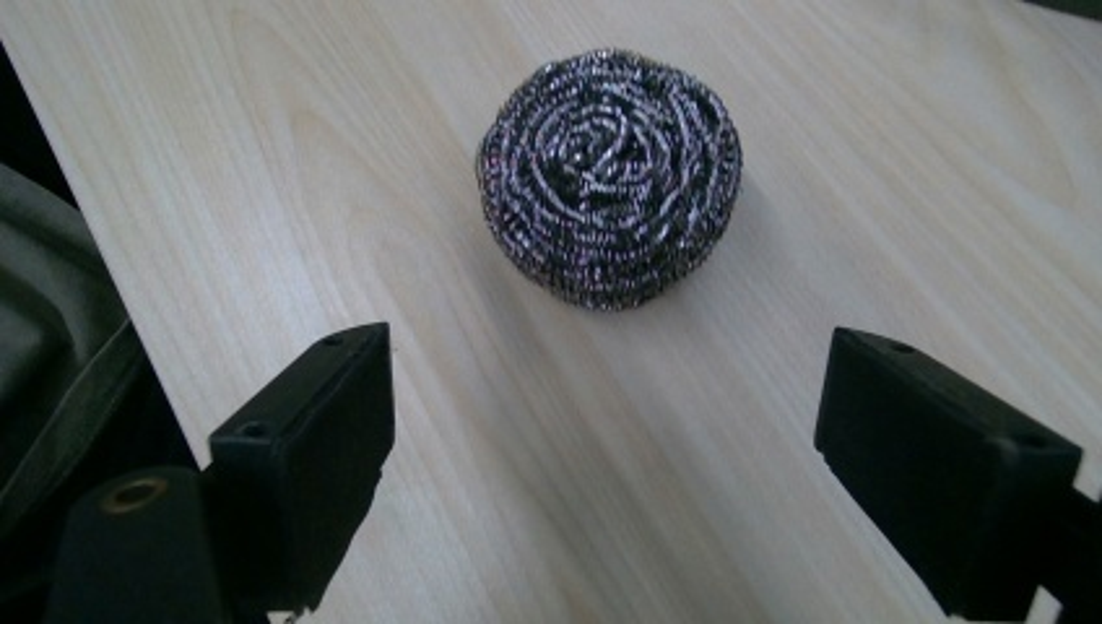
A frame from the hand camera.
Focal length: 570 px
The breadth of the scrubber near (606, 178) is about 5.8 cm.
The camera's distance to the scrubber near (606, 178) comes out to 12.0 cm.
